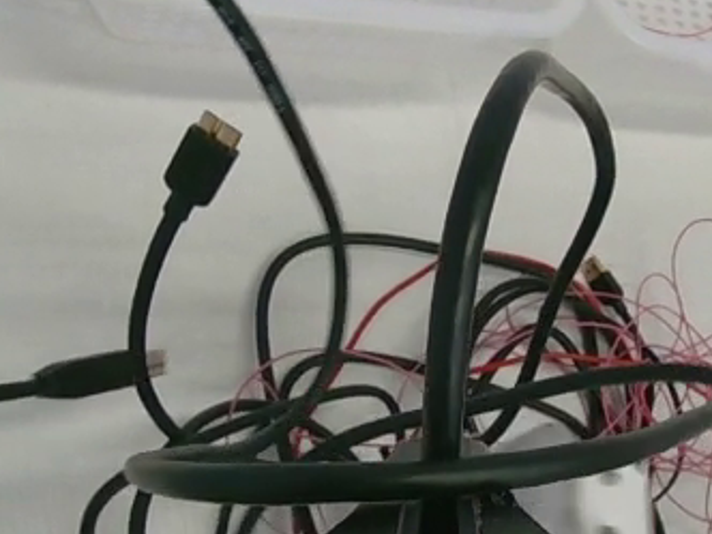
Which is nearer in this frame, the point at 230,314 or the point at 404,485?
the point at 404,485

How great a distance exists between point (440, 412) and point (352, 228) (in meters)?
0.367

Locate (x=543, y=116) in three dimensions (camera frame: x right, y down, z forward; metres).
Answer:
(0.117, -0.094, 0.539)

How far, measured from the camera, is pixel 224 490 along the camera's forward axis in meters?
0.106

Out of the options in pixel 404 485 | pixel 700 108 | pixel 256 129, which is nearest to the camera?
pixel 404 485

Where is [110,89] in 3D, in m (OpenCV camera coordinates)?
(-0.127, -0.089, 0.458)

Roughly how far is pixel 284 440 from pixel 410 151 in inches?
7.38

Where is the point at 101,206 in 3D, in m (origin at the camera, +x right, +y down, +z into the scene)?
(-0.128, -0.028, 0.438)

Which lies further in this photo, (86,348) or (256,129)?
(256,129)

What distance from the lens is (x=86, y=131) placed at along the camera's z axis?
44.8cm

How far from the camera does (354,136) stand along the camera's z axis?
49.3cm

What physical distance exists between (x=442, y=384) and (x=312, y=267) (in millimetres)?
353

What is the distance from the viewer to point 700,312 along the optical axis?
20.91 inches

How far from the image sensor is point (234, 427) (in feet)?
1.363

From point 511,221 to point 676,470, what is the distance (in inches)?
7.21

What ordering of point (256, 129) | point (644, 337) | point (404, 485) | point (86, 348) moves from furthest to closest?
1. point (644, 337)
2. point (256, 129)
3. point (86, 348)
4. point (404, 485)

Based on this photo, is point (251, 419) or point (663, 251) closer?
point (251, 419)

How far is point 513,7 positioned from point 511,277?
0.490 feet

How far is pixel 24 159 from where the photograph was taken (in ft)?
1.426

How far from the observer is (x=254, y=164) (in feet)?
1.540

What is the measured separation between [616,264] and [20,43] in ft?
1.164

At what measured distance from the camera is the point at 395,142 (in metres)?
0.500

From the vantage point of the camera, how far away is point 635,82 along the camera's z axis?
52.5cm
